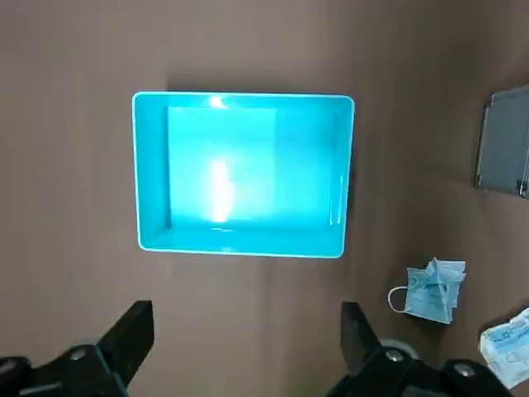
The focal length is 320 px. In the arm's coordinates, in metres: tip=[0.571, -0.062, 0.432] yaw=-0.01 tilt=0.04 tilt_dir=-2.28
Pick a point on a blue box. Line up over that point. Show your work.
Blue box: at (243, 173)
Going straight down, the gripper lands at: (270, 194)
Error right in the image ≈ -0.049 m
Error up in the image ≈ 0.039 m
Image right, in the arm's axes = (cos(yaw), sin(yaw)) = (cos(-0.01), sin(-0.01)) = (1.000, -0.010)
Image up, in the arm's axes = (-sin(yaw), cos(yaw)) = (0.010, 1.000)
Move = error right * image right + error up * image up = -0.049 * (1.000, -0.010) + 0.039 * (0.010, 1.000) = (-0.049, 0.039) m
Target = tip + move = (0.571, -0.062) + (-0.049, 0.039) = (0.522, -0.023) m
Length of the move = sqrt((-0.049)^2 + 0.039^2) = 0.063 m
Already lined up (within 0.02 m)? 0.063 >= 0.02, so no
